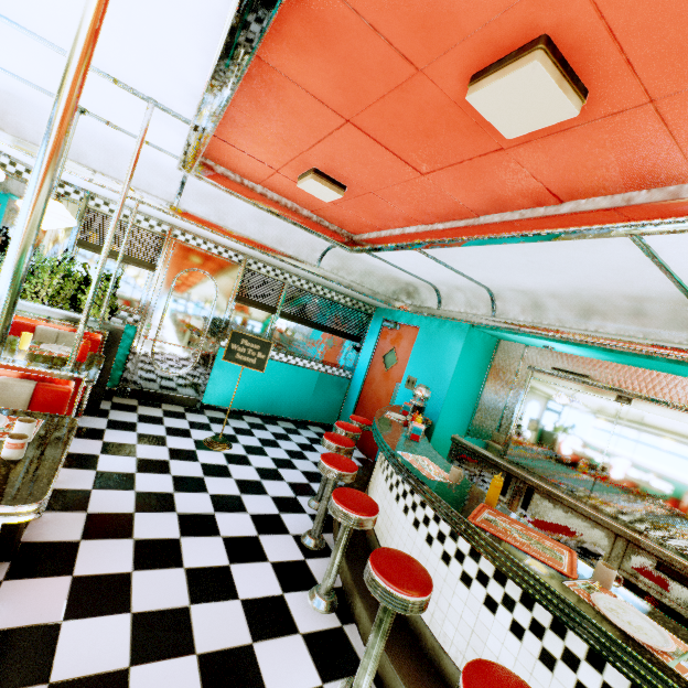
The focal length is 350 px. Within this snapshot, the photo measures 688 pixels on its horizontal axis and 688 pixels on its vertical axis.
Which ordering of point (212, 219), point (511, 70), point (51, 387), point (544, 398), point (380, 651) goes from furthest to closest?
point (212, 219)
point (544, 398)
point (51, 387)
point (380, 651)
point (511, 70)

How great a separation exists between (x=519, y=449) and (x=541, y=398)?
25.6 inches

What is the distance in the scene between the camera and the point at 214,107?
212cm

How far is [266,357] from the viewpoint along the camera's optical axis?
479 cm

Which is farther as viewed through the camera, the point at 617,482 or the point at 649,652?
the point at 617,482

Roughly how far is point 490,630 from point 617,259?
2.59 metres

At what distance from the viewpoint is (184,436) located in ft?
15.5

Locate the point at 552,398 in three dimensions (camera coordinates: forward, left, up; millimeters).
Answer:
(4006, -2366, -618)

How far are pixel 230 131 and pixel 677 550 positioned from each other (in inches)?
196

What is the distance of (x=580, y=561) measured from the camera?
2.05 meters

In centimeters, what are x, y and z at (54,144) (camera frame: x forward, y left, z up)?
(80, 66, 45)

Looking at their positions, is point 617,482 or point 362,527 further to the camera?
point 617,482

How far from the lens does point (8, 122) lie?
341cm

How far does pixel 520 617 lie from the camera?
6.24ft

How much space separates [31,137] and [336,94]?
11.6 feet

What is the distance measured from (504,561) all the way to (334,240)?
3.67 meters

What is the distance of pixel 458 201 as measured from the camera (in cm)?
274

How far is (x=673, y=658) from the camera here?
142 cm

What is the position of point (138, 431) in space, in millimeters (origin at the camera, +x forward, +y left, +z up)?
(4409, 2573, -1097)

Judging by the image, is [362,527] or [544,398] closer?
[362,527]

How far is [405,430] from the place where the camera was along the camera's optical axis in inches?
157

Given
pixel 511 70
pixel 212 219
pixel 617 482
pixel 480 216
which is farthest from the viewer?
pixel 212 219

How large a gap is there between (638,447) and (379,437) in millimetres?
2376
